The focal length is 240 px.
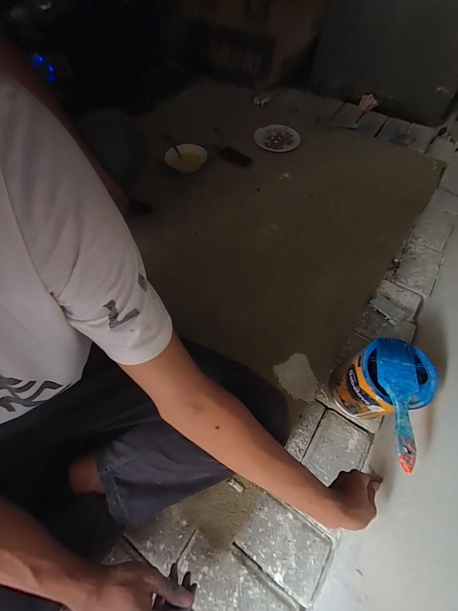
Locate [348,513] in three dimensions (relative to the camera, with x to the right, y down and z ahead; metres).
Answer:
(0.168, 0.294, 0.333)

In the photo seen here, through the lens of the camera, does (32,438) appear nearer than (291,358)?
Yes

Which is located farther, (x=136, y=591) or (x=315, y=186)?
(x=315, y=186)

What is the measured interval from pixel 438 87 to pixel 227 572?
1851 mm

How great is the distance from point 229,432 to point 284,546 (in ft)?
1.057

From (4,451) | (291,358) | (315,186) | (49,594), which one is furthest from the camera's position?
(315,186)

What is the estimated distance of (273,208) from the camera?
0.968 meters

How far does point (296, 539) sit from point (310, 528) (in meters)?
0.033

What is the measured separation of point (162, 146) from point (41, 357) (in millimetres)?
1185

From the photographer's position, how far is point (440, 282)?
2.437 feet

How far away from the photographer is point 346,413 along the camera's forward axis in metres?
0.552

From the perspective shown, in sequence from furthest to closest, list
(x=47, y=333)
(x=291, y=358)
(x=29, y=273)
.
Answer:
(x=291, y=358) > (x=47, y=333) > (x=29, y=273)

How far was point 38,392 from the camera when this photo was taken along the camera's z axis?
285mm

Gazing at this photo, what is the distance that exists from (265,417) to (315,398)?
0.827 feet

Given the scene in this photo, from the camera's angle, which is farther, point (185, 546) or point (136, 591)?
point (185, 546)

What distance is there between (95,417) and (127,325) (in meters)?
0.297

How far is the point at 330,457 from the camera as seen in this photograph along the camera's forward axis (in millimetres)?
501

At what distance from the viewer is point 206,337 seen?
0.612 meters

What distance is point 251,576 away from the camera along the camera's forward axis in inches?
16.24

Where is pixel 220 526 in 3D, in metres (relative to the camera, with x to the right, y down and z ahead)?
(-0.017, 0.415, 0.442)

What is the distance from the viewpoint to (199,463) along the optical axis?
0.368 m

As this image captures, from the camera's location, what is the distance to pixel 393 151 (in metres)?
1.072

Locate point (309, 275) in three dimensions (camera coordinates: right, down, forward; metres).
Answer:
(0.241, -0.087, 0.733)
